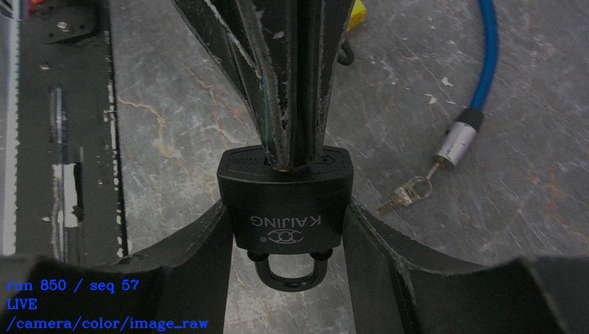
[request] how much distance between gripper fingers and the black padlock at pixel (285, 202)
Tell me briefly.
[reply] About 0.03 metres straight-line.
